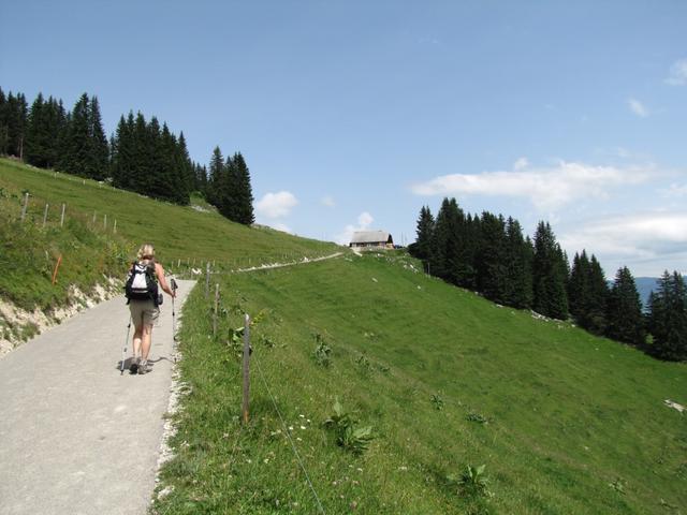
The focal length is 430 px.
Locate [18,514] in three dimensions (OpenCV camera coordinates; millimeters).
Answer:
(-4034, 3194, 5316)

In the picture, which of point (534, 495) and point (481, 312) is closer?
point (534, 495)

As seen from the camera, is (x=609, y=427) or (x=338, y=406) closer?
(x=338, y=406)

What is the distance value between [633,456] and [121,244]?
144 feet

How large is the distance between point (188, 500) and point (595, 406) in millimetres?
48549

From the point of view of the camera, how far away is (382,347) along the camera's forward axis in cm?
4453

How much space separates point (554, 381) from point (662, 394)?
20860 mm

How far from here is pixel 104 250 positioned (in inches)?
1053

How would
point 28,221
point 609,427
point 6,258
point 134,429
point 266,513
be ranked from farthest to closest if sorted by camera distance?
point 609,427, point 28,221, point 6,258, point 134,429, point 266,513

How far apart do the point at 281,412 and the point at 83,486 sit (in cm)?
352

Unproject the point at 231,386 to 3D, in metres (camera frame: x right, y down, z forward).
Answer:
(-2.47, 2.84, 9.41)

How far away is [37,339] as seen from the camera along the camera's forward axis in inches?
551

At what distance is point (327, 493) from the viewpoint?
622 cm

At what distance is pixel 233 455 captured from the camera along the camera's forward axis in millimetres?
6578

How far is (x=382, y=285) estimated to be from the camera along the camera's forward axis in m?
69.2

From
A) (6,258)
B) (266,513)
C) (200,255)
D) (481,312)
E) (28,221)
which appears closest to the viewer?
(266,513)

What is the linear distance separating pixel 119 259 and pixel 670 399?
64307mm

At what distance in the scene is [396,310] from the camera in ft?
190

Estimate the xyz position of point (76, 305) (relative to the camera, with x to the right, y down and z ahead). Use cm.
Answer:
(-1178, 211, 1889)

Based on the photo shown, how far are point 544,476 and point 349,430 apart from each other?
12.6 m

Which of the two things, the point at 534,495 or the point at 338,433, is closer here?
the point at 338,433

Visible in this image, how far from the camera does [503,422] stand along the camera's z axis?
32.7 meters

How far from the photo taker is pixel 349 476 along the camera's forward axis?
22.7 ft
